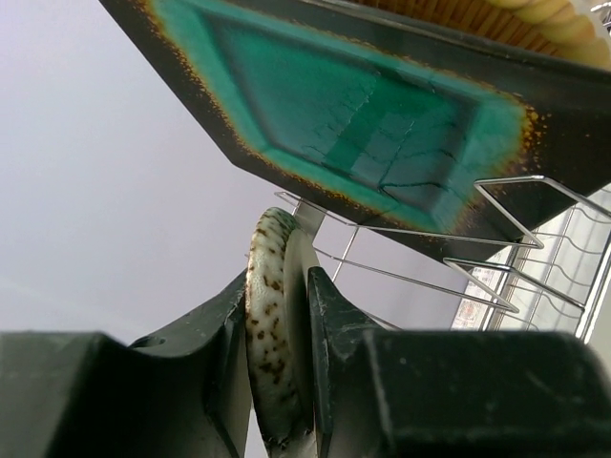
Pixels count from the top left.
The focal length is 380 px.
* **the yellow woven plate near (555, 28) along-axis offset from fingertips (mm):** 32
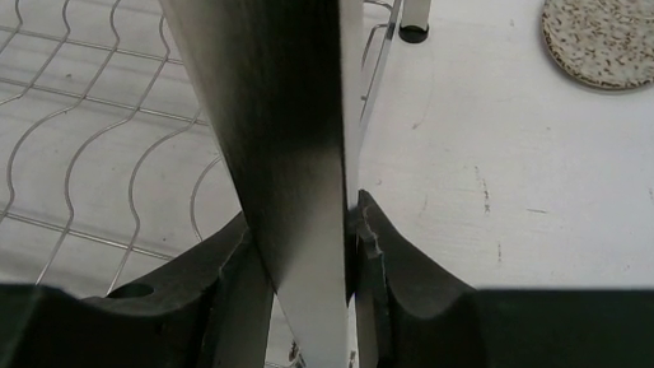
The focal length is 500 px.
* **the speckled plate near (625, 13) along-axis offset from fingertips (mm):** 255
